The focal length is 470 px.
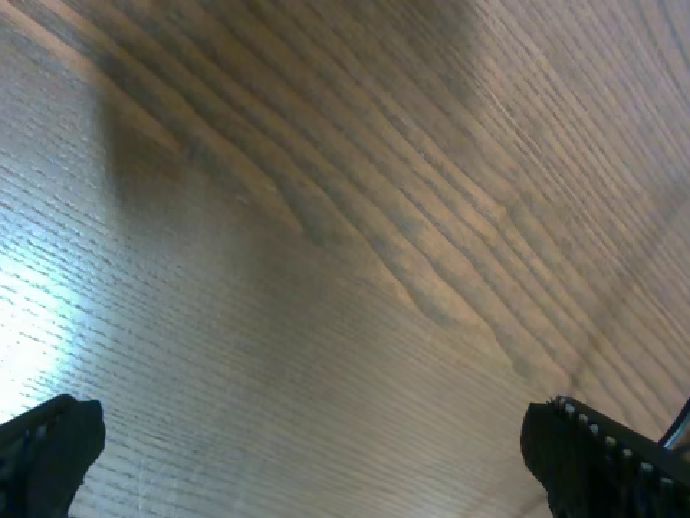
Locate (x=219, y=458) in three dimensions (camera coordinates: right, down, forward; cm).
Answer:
(-6.1, 9.6, 22.0)

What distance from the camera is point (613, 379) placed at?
33.0cm

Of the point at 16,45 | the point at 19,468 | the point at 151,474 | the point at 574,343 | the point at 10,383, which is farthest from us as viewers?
the point at 574,343

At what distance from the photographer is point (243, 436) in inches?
8.74

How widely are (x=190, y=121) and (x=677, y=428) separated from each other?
42.2 cm

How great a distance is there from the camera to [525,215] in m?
0.260

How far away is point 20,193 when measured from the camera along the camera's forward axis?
0.523 feet

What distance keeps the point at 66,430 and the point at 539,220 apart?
0.249 m

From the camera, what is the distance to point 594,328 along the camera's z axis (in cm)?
30.8

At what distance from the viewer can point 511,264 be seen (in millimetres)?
265

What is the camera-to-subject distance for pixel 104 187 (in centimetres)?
17.0

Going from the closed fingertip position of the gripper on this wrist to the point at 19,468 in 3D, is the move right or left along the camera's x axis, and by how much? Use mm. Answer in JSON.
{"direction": "left", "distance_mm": 43}

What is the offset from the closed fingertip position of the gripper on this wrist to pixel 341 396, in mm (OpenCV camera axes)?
(5, 36, 145)

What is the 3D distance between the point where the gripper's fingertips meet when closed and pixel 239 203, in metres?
0.120

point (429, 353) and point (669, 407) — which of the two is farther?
point (669, 407)

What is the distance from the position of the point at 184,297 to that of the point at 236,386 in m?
0.050

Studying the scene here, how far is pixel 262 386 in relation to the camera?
0.219 meters

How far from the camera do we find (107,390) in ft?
0.622

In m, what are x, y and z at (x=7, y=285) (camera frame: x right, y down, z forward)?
(-0.125, 0.010, 0.165)

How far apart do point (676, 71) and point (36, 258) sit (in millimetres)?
345

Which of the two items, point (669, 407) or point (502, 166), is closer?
point (502, 166)

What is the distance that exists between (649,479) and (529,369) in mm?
237

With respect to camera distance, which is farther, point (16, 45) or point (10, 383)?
point (10, 383)

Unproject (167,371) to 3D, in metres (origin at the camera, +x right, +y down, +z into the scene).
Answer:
(-0.078, 0.049, 0.198)

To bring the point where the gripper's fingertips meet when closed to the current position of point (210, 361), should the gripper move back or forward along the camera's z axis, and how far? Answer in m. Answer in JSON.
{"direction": "forward", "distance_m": 0.111}

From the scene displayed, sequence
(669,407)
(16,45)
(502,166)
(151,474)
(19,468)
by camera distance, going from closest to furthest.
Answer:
(19,468)
(16,45)
(151,474)
(502,166)
(669,407)

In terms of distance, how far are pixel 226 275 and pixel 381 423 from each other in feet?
0.401
